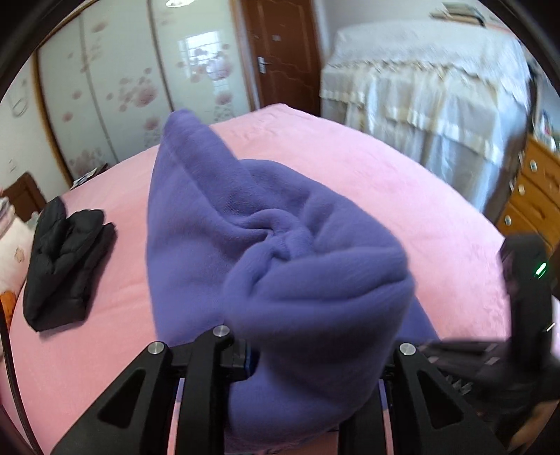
Pick the nearer of the spot at (x=396, y=201) and the spot at (x=427, y=241).
(A) the spot at (x=396, y=201)
(B) the spot at (x=427, y=241)
=> B
The spot at (x=154, y=82) is it farther from camera than the spot at (x=392, y=230)?
(A) Yes
(B) No
=> A
How far is the spot at (x=396, y=216) away from the spot at (x=113, y=176)?
(A) 652mm
(B) 2467mm
(C) 1268mm
=> C
